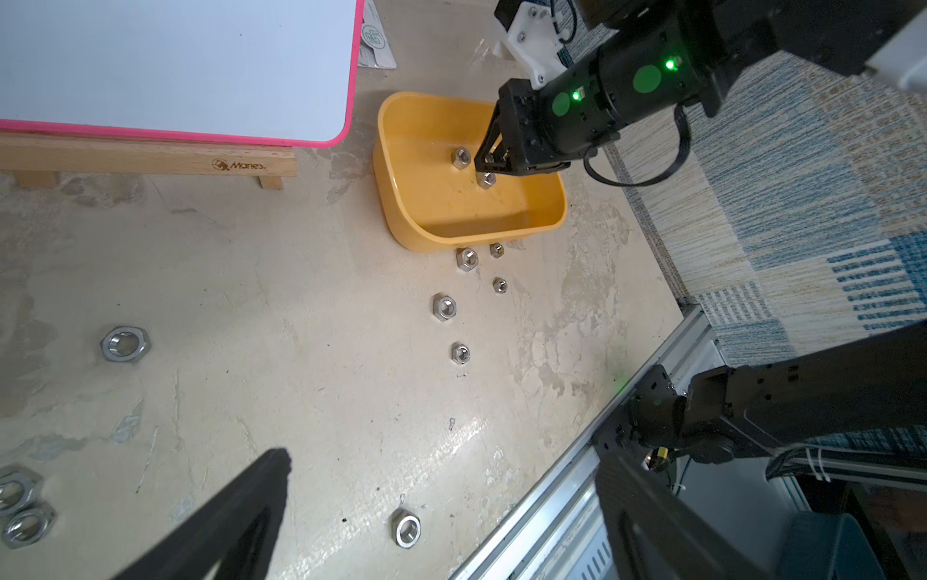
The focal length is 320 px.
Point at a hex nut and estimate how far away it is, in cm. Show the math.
Pixel: (123, 345)
Opposite edges: (125, 326), (125, 361)
Size in pixels = 361 − 326 = 35 px
True size ≈ 2.4 cm
Depth = focal length × true size / size in pixels = 320 × 2.4 / 35 = 21.9 cm
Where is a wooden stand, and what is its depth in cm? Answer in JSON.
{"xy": [120, 160], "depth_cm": 22.1}
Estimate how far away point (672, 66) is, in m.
0.19
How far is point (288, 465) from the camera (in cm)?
9.6
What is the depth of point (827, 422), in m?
0.28
